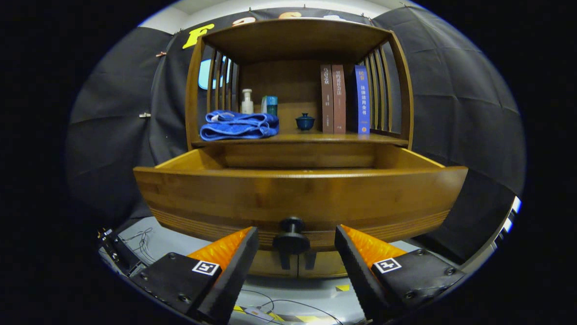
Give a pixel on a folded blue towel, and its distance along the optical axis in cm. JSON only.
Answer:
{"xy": [239, 126], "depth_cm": 34.3}

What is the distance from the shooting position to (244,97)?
1.683 feet

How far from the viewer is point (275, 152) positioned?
44.7 centimetres

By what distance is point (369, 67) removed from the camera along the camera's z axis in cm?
42.9

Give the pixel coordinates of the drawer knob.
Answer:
(292,239)

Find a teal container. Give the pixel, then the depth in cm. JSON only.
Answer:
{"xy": [271, 105], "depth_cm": 51.0}

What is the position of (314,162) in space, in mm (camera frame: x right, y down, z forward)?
(73, 1, 444)

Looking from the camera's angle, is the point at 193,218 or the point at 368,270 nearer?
the point at 368,270

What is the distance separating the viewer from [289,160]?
45.0 cm

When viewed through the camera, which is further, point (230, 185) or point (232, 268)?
point (230, 185)

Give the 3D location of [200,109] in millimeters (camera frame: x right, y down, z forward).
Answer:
(-601, -414, 910)

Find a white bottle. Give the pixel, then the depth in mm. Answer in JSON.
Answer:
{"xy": [246, 102], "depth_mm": 515}

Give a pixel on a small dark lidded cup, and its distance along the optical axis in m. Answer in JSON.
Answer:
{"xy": [305, 122], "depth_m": 0.530}

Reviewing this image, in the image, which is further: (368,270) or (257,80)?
(257,80)

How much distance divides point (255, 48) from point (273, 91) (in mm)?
234

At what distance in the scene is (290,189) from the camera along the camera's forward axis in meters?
0.153

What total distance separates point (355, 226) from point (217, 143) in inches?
12.95

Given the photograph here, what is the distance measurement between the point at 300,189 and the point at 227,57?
61.9 centimetres

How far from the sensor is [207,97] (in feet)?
1.291

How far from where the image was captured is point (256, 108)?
634 millimetres

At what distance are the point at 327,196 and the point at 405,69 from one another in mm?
385

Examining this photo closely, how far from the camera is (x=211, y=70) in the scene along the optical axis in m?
0.367
